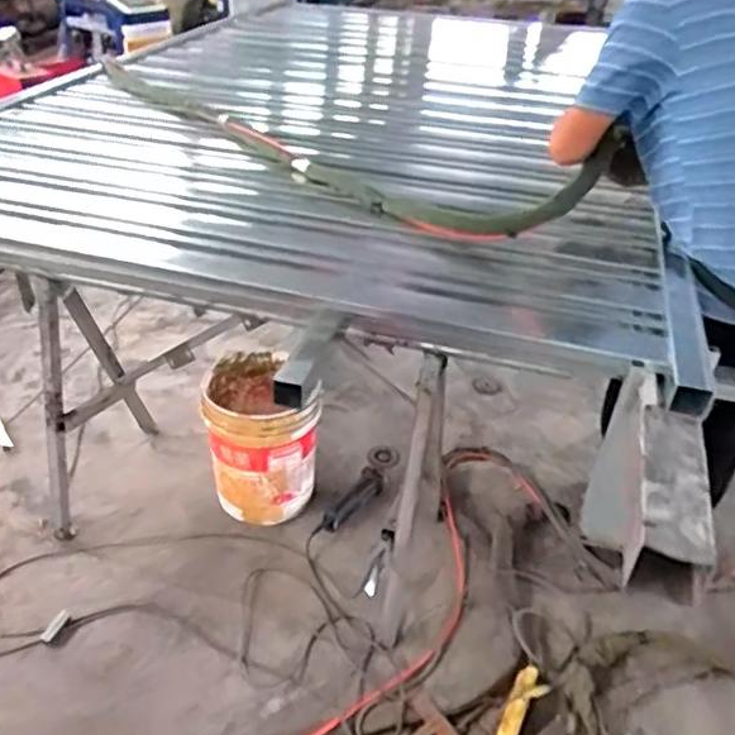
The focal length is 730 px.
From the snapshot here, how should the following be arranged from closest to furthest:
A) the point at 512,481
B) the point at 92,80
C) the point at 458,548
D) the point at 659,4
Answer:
the point at 659,4 → the point at 458,548 → the point at 512,481 → the point at 92,80

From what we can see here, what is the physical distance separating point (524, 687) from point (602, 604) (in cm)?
34.6

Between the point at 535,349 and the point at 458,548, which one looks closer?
the point at 535,349

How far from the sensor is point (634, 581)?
2.915 ft

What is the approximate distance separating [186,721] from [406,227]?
1.160 metres

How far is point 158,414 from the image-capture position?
2.527 meters

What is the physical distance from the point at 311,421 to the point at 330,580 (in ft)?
1.289

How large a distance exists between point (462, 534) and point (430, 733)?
578 mm

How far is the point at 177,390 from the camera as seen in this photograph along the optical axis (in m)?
2.473

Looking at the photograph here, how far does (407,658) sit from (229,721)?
40.6cm

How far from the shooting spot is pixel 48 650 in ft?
5.179

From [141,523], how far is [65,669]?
0.460 metres

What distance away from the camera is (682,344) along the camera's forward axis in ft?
3.757

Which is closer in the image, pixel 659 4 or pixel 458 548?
pixel 659 4

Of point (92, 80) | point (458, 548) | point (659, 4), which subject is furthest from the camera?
point (92, 80)

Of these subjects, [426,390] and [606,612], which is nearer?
[426,390]

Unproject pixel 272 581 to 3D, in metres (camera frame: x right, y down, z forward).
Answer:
(-0.236, 0.529, 1.780)

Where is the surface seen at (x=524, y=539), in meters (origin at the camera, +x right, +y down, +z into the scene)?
(0.394, 0.437, 1.877)

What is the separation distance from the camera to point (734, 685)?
160.7 cm

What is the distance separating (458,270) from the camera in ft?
4.809

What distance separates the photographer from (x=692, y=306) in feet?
4.085

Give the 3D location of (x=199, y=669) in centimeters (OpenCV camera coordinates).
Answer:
(-37.0, 66.6, 156.5)

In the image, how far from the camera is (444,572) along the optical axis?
182.3cm
